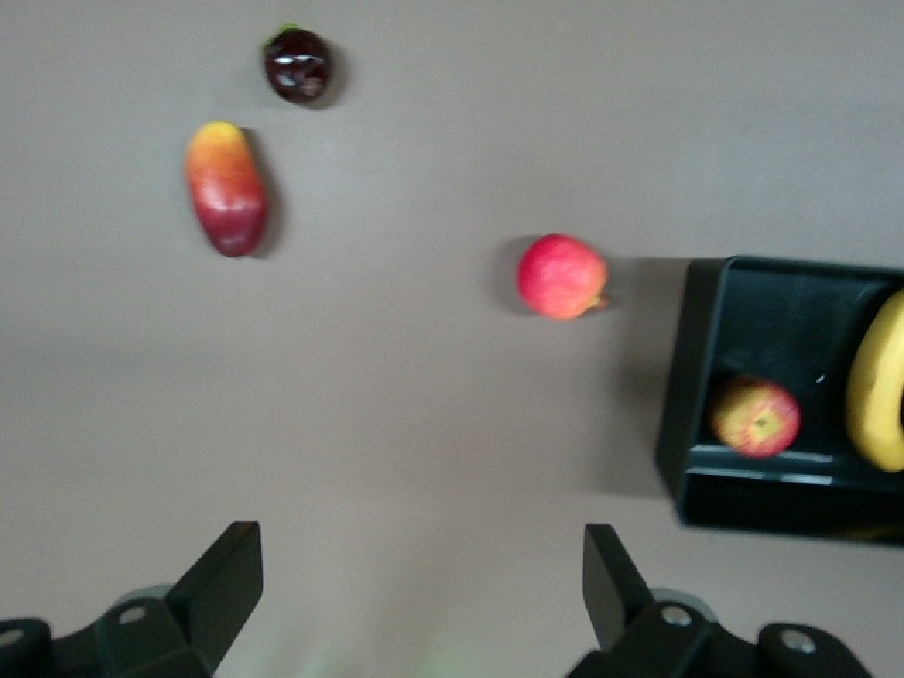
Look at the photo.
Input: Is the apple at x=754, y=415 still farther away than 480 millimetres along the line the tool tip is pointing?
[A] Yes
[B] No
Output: [B]
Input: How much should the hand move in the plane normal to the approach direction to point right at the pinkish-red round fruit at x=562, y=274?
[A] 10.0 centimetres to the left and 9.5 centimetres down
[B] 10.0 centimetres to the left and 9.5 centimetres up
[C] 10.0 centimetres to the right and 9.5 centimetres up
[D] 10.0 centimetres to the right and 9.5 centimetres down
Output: [C]
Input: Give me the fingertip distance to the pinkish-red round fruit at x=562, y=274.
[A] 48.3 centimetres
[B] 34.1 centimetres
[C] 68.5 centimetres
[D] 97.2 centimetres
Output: [B]
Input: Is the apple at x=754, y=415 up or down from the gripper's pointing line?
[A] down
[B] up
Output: [A]
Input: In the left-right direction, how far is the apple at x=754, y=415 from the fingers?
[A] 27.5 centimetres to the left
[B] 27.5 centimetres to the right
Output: [B]
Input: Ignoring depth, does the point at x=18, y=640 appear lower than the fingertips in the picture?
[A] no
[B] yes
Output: [B]
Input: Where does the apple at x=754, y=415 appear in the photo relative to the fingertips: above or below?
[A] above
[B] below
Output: [A]
